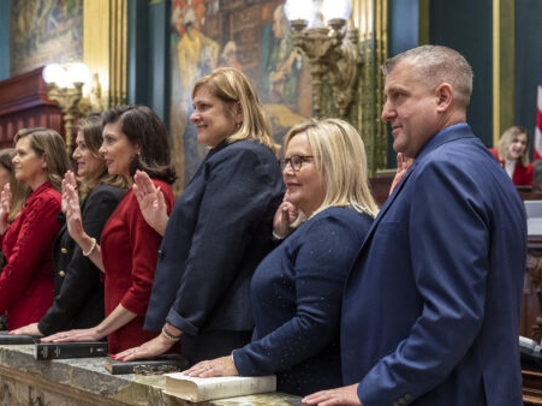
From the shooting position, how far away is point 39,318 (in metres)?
3.73

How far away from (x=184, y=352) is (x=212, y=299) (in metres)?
0.29

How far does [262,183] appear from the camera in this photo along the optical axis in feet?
8.67

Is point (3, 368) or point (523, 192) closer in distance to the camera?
point (3, 368)

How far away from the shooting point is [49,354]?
2.97 meters

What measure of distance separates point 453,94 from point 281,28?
6.87 meters

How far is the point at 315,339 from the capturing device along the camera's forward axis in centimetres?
211

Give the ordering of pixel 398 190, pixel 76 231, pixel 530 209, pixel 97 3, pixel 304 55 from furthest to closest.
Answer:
pixel 97 3
pixel 304 55
pixel 530 209
pixel 76 231
pixel 398 190

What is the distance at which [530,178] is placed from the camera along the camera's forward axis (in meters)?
7.58

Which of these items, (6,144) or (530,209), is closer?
(530,209)

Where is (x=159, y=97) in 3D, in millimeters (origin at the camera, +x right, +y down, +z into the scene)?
(-1429, -1344, 10321)

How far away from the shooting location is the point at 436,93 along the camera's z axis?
1911mm

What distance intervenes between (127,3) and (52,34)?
2.00 meters

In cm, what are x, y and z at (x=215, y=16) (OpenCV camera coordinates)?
(-66, -222, 957)

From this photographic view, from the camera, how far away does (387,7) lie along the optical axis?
734 centimetres

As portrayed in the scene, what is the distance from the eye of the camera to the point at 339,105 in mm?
7535

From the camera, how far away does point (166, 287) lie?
272 centimetres

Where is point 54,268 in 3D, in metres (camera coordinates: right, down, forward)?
(-0.96, 0.29, 3.59)

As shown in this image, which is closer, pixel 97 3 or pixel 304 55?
pixel 304 55

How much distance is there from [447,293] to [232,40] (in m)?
7.93

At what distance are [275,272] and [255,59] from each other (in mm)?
6935

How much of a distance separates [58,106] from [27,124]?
73 cm

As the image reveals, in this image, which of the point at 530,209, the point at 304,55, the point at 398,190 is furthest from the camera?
the point at 304,55
